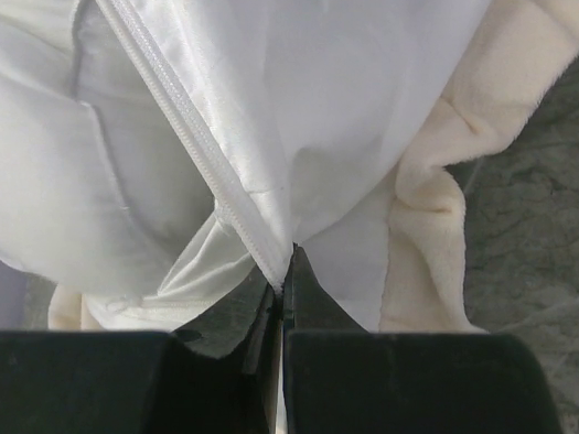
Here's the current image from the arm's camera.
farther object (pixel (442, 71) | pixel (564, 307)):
Pixel (564, 307).
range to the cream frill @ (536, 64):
16.4 cm.
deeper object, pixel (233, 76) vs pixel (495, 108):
Pixel (495, 108).
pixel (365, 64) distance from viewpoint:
15.1 cm.
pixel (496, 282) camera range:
20.6 cm.
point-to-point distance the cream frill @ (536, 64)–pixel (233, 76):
12.5 cm.
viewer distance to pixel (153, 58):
10.8 cm.
